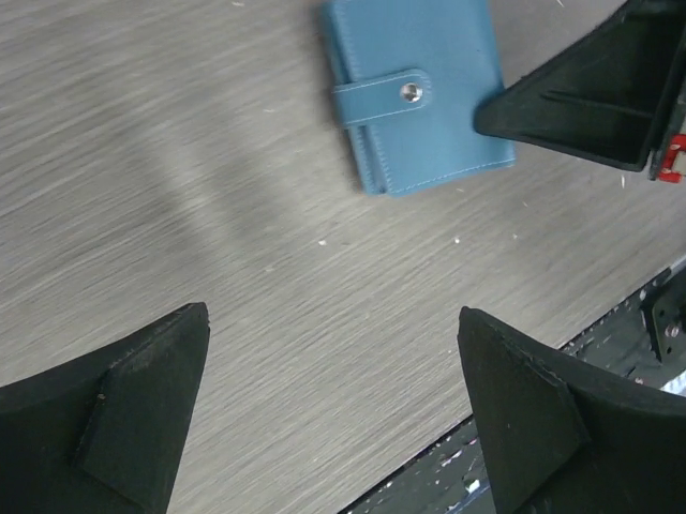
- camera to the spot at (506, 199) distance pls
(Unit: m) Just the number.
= 0.319
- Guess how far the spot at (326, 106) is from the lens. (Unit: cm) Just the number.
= 25.7
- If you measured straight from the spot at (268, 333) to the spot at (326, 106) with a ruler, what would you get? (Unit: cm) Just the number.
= 13.3
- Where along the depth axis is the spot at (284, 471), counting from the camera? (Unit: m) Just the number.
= 0.290
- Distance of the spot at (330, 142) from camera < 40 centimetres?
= Yep.
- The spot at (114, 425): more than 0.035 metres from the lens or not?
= Yep.
